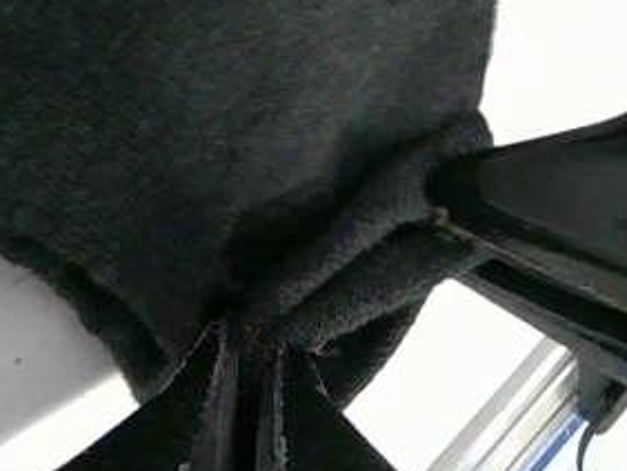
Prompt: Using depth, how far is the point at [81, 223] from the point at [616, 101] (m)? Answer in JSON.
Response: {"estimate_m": 0.168}

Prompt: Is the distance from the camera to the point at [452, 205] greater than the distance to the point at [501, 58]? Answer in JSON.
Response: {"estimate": false}

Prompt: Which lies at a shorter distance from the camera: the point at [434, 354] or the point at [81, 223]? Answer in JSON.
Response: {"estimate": "point at [81, 223]"}

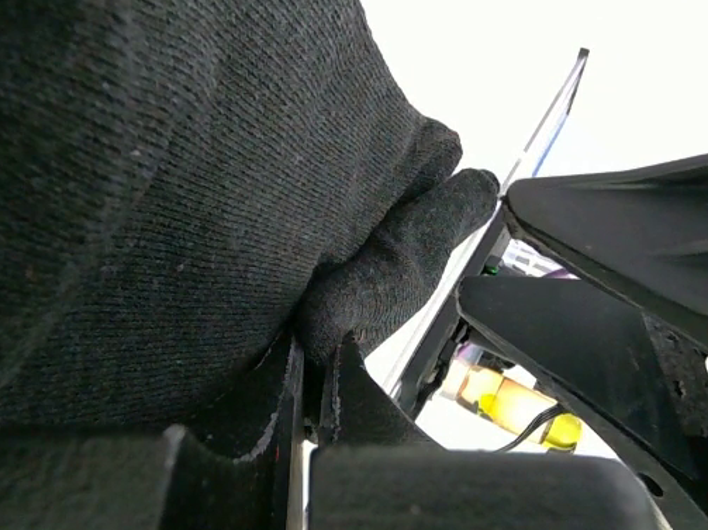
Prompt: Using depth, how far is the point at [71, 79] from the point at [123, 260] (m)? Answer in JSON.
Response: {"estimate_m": 0.031}

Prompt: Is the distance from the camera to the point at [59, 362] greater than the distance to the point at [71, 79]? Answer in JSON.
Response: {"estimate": true}

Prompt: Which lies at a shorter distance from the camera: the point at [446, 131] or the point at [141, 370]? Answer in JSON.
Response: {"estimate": "point at [141, 370]"}

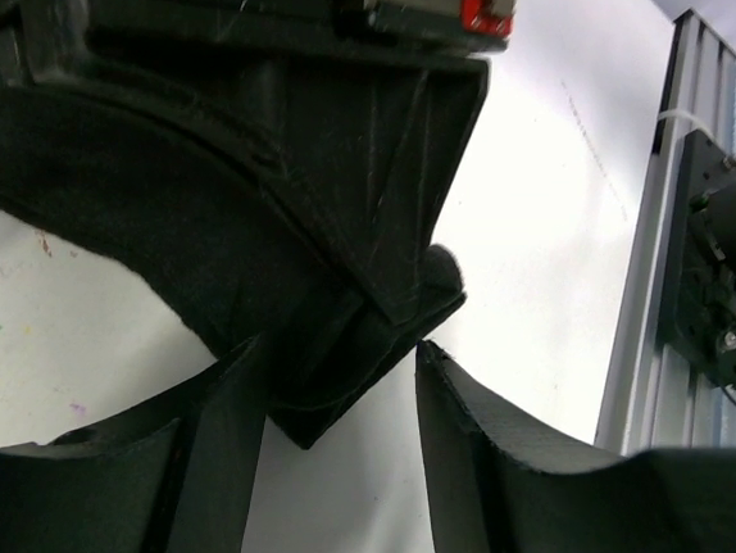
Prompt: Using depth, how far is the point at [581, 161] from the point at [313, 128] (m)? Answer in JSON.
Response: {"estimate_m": 0.248}

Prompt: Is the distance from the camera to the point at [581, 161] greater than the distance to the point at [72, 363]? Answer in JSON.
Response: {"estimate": true}

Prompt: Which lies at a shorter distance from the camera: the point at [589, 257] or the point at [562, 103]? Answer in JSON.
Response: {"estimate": "point at [589, 257]"}

